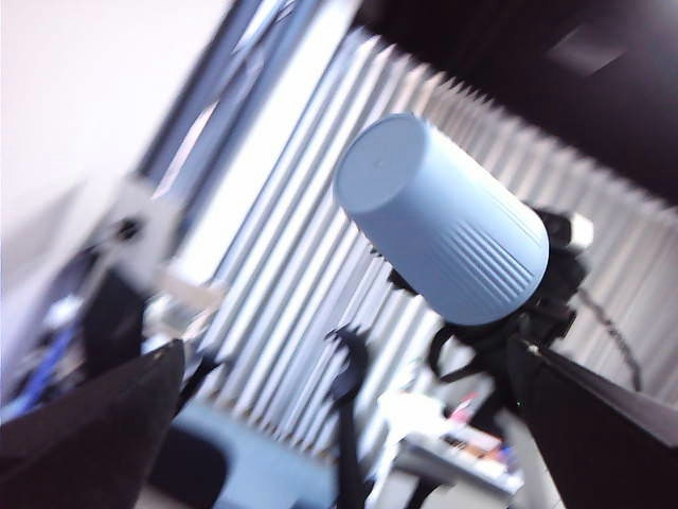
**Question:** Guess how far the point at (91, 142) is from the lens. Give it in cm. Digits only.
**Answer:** 119.7

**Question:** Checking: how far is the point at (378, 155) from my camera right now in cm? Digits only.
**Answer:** 38.2

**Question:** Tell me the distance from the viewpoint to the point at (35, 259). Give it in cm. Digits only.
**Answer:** 118.7

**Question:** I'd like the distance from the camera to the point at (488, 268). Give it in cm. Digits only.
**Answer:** 38.6

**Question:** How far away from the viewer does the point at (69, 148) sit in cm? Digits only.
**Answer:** 111.9

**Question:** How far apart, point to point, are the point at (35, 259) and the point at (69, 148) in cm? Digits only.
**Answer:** 29.2

